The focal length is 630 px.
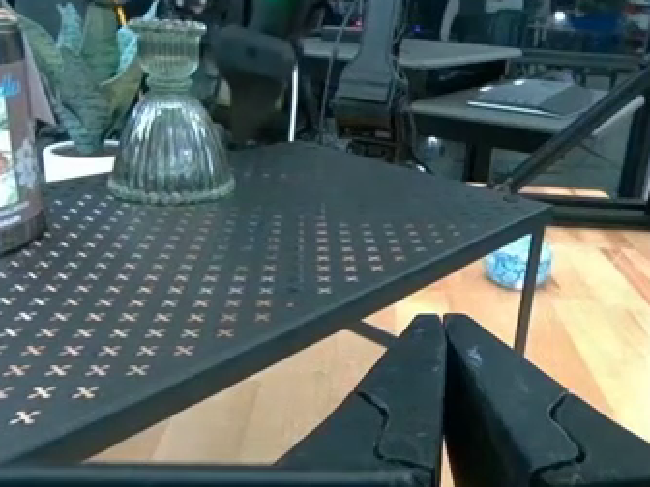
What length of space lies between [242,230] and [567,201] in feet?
1.936

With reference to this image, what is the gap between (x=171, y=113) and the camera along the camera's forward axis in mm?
342

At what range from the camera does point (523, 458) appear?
6.0 centimetres

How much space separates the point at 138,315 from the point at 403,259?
0.379 feet

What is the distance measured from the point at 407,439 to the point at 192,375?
13.8cm

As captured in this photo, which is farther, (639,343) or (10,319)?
(639,343)

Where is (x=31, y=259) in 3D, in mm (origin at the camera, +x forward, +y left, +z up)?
(265, 118, -7)

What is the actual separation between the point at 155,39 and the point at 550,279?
0.431 metres

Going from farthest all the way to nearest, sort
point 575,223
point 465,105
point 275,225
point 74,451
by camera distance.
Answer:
point 465,105 → point 575,223 → point 275,225 → point 74,451

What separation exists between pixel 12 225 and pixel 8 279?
3.4cm

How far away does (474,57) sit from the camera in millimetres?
1340

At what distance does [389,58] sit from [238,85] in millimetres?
264

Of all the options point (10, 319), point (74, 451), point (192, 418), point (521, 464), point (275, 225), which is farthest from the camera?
point (192, 418)

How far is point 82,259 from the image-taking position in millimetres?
267

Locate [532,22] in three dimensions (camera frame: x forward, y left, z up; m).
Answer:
(3.191, -1.097, 1.168)

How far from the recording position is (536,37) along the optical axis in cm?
321.4

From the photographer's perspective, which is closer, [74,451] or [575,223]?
[74,451]

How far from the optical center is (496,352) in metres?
0.086

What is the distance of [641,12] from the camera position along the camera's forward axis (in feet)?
10.280

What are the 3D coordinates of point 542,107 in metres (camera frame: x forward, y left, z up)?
(1.108, -0.398, 0.249)

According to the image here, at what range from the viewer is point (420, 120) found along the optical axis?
1.085 metres

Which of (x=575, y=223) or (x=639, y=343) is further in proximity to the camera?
(x=575, y=223)

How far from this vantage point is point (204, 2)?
0.493 metres
